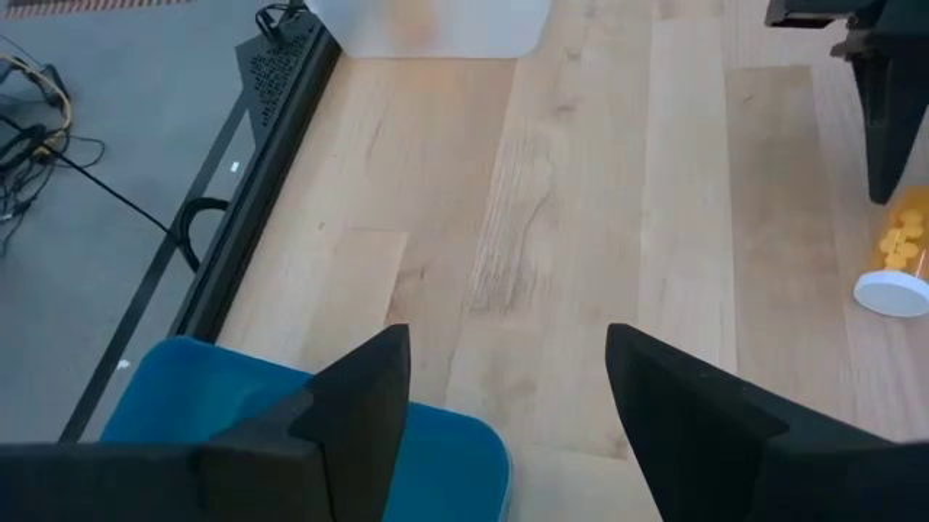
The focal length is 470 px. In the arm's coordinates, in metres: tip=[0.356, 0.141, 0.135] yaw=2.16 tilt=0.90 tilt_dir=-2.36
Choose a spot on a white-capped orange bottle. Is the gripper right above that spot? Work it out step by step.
White-capped orange bottle: pixel (891, 289)
Where the gripper would land: (557, 446)
Offset right in the image ≈ 0.152 m
Offset up in the image ≈ 0.056 m
Image right, in the arm's axes = (cos(yaw), sin(yaw)) = (cos(2.16), sin(2.16)) = (-0.556, 0.831)
Image up, in the arm's axes = (-sin(yaw), cos(yaw)) = (-0.831, -0.556)
Move = offset right × image right + offset up × image up = 0.152 × (-0.556, 0.831) + 0.056 × (-0.831, -0.556) = (-0.131, 0.095) m
Target = tip + move = (0.356, 0.141) + (-0.131, 0.095) = (0.225, 0.236) m
Length of the move = √((-0.131)² + 0.095²) = 0.162 m
Lined up (within 0.02 m)? 0.162 ≥ 0.02, so no
